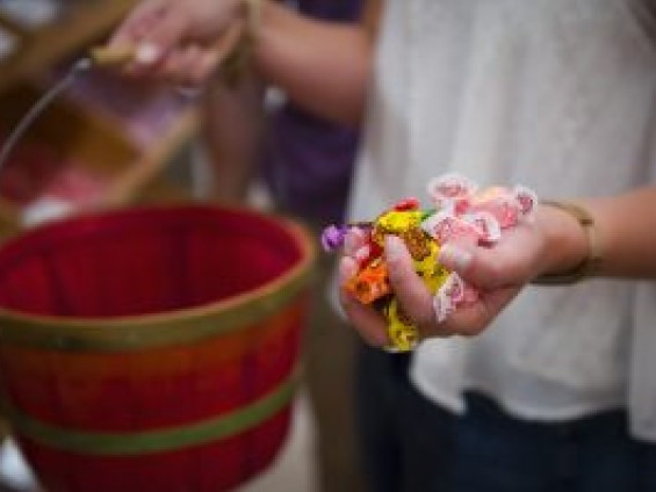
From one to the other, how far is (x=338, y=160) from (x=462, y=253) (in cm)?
92

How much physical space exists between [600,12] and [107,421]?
0.53 m

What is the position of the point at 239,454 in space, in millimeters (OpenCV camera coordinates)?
(-83, 196, 797)

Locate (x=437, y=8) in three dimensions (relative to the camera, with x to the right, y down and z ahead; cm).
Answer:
(10, -21, 75)

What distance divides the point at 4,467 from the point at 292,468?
2.04 feet

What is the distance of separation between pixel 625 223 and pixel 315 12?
77 cm

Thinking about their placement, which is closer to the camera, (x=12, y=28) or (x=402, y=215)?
(x=402, y=215)

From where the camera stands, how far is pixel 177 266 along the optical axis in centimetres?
97

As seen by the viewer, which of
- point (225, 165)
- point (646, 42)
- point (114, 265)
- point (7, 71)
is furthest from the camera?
point (225, 165)

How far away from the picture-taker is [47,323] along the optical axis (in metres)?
0.69

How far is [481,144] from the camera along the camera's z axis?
732mm

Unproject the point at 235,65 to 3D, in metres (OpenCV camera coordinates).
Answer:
(-0.10, -0.19, 0.88)

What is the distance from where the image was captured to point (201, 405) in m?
0.75

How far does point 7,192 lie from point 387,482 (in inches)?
34.1

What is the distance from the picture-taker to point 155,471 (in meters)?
0.76

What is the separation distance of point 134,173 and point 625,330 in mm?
1121

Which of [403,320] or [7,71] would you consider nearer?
[403,320]

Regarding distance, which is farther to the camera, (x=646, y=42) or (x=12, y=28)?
(x=12, y=28)

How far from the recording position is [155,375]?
28.1 inches

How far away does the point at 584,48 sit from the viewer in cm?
68

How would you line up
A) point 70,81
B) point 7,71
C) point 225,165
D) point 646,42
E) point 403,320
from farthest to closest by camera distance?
point 225,165 > point 7,71 > point 70,81 > point 646,42 > point 403,320

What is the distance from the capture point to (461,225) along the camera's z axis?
0.49 meters

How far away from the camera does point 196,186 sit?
85.0 inches
